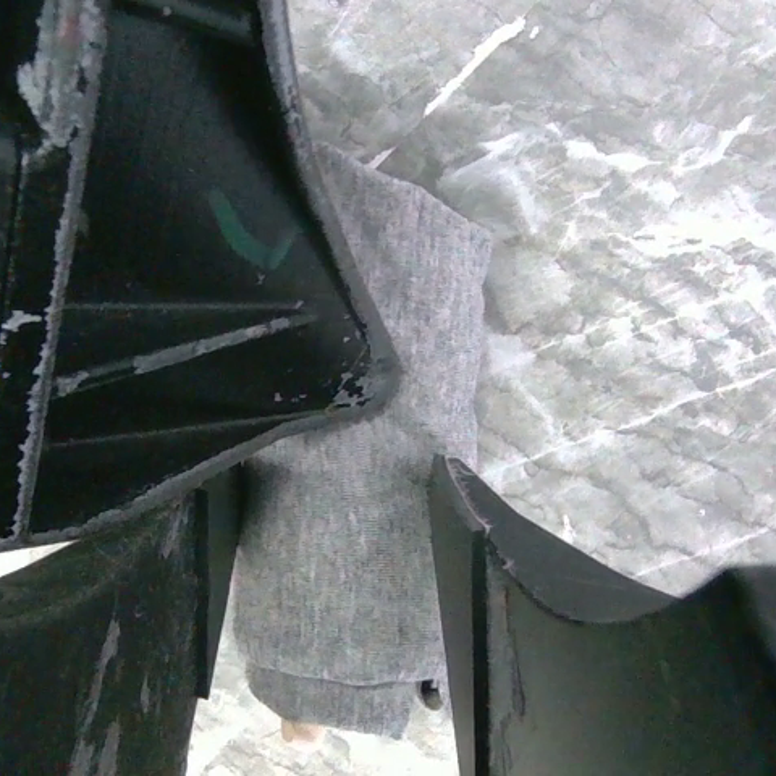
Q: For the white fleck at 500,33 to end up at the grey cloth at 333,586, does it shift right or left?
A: left
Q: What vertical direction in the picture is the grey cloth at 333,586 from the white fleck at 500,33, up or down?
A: down
